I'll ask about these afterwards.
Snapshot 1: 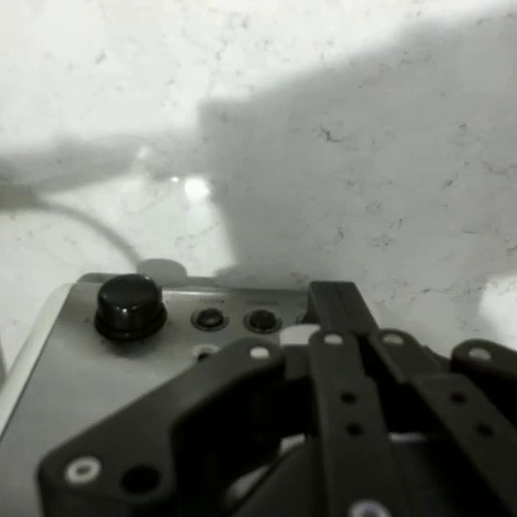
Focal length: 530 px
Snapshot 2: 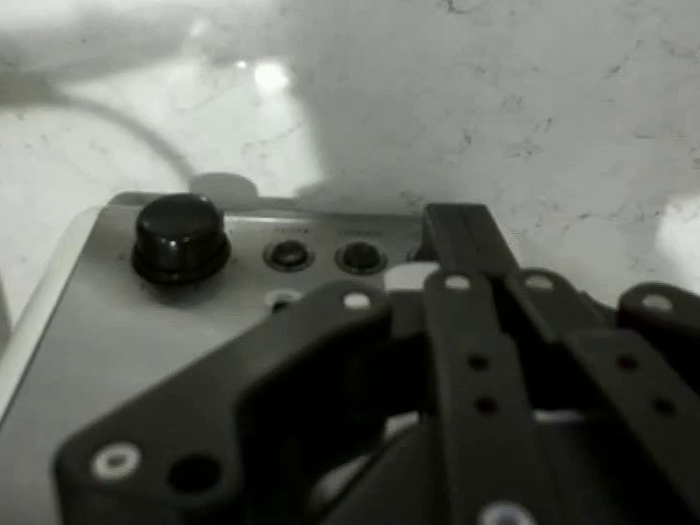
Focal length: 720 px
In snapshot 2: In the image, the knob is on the left.
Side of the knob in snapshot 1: left.
